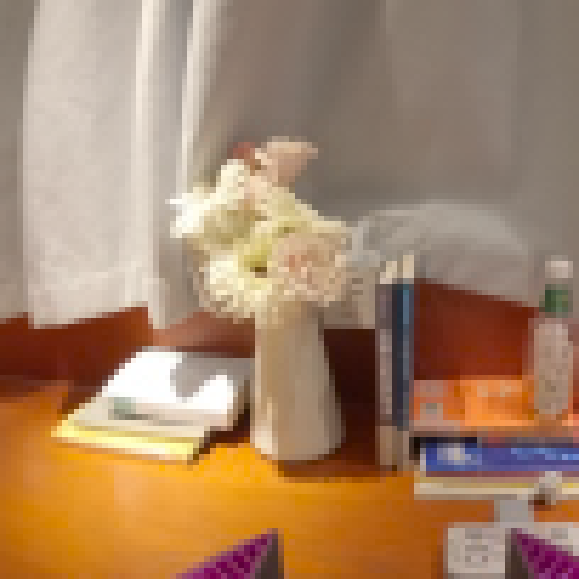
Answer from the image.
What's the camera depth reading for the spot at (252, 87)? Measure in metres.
0.610 m, roughly.

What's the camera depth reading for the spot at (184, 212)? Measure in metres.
0.578 m, roughly.

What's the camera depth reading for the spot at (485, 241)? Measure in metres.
0.639 m, roughly.

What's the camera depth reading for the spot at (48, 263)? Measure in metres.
0.714 m, roughly.

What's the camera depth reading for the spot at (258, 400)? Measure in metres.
0.634 m, roughly.

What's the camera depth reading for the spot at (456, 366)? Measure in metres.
0.694 m, roughly.

